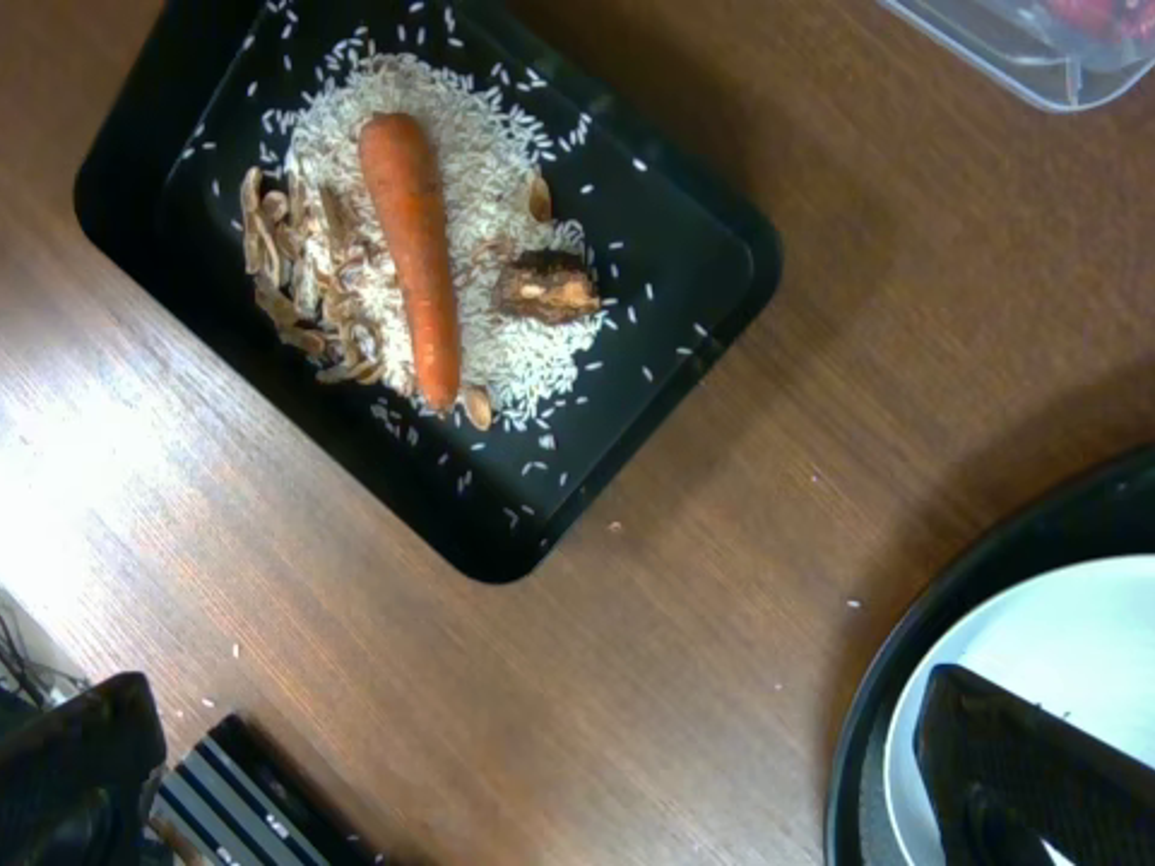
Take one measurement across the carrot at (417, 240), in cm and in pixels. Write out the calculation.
Actual size: about 12.0 cm
Opposite edges: (386, 114), (456, 396)
Size in the image = sqrt((456 - 386)^2 + (396 - 114)^2) = 291 px
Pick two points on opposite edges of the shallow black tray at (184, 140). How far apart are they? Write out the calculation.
Actual size: about 19.6 cm
Opposite edges: (259, 390), (557, 53)
Size in the image = sqrt((557 - 259)^2 + (390 - 53)^2) = 450 px
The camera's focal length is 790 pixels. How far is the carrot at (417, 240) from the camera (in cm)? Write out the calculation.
Distance from the camera = focal length * actual size / size in the image = 790 * 12.0 / 291 = 32.6 cm
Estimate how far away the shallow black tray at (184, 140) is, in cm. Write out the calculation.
Distance from the camera = focal length * actual size / size in the image = 790 * 19.6 / 450 = 34.4 cm
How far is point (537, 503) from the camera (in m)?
0.361
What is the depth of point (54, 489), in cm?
43.1
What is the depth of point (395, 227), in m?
0.325
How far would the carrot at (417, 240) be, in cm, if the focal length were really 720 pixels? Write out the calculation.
Distance from the camera = focal length * actual size / size in the image = 720 * 12.0 / 291 = 29.7 cm
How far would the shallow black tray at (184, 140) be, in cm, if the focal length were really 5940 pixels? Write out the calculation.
Distance from the camera = focal length * actual size / size in the image = 5940 * 19.6 / 450 = 258.7 cm
